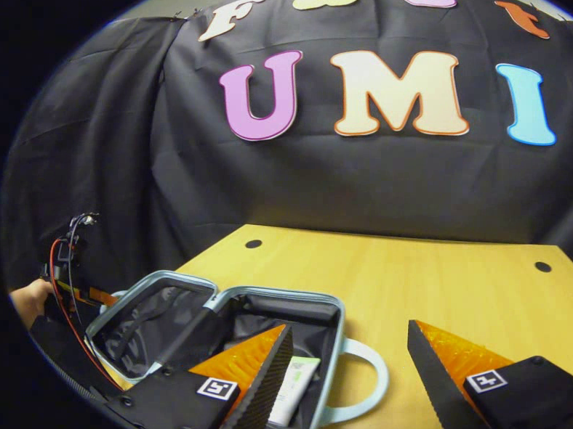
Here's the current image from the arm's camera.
(1) What's the depth to point (174, 266)?
Solution: Around 1035mm
(2) Point (481, 219) to point (404, 138), how far?
Solution: Around 357mm
(3) For point (481, 219) and point (201, 343), whose distance to the camera is larger?
Solution: Point (481, 219)
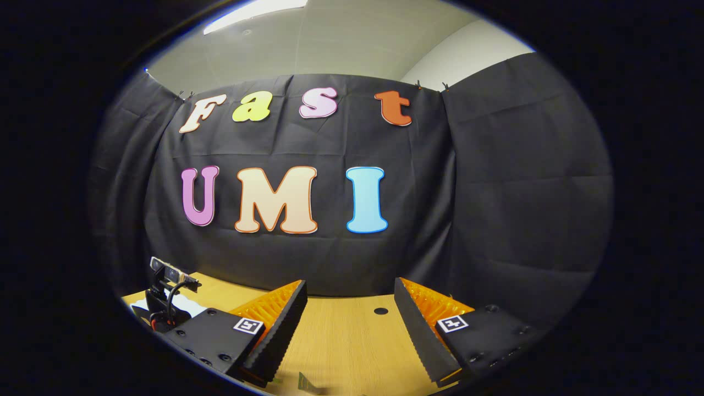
(4) What's the depth to point (212, 254)?
Solution: Around 587mm
(5) Point (373, 254) to point (212, 254), how far?
Solution: Around 747mm
(6) For point (247, 284) and point (447, 172), whose distance to the camera is larger?
Solution: Point (447, 172)
